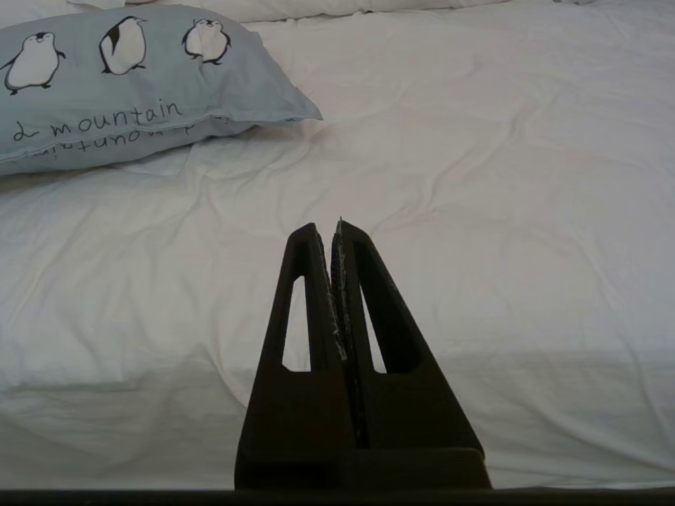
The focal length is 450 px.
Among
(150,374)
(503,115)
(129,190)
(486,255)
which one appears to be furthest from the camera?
(503,115)

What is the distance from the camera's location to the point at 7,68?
534 mm

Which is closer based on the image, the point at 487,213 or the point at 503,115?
the point at 487,213

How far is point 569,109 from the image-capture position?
0.720 meters

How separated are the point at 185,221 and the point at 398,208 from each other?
0.253m

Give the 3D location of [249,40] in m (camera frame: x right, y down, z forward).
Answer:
(-0.125, -0.300, 0.629)

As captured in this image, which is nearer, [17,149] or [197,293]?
[197,293]

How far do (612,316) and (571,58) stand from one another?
62.6 centimetres

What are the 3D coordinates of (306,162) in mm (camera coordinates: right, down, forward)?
(-45, -124, 622)

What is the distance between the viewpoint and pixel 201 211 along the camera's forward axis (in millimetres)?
538

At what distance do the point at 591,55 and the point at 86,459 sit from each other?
1033 mm

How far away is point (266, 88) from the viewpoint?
59.8 cm

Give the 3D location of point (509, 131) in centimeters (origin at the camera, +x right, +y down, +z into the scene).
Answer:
(24.6, -17.7, 67.8)

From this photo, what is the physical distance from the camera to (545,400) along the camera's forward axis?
0.442 m

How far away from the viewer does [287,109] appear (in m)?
0.606

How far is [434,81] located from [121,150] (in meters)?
0.540

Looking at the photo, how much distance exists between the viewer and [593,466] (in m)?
0.484

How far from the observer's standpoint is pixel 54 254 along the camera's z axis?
480mm

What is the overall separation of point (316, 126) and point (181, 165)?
0.216 m

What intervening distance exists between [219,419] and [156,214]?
0.255 m

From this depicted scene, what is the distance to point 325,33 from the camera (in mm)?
1024

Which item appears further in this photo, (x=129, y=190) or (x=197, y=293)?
(x=129, y=190)

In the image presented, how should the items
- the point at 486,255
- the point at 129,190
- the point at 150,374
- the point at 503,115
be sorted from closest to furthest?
the point at 150,374
the point at 486,255
the point at 129,190
the point at 503,115
